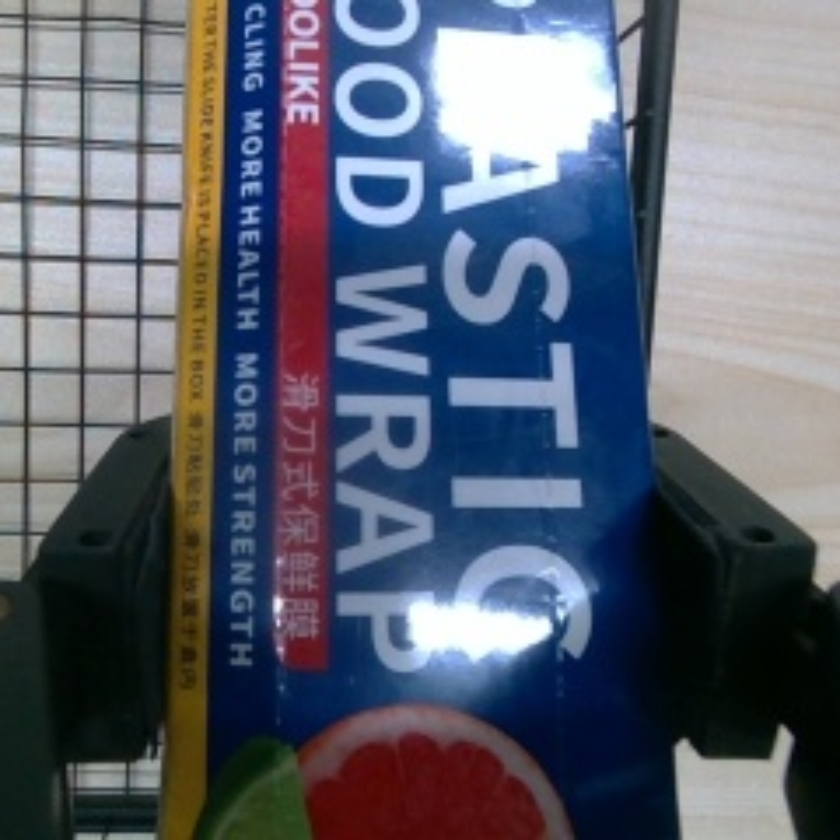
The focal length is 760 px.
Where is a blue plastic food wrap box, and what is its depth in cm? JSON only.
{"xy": [453, 348], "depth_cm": 7.6}
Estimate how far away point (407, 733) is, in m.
0.069
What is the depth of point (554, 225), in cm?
7.9
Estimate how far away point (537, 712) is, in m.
0.070
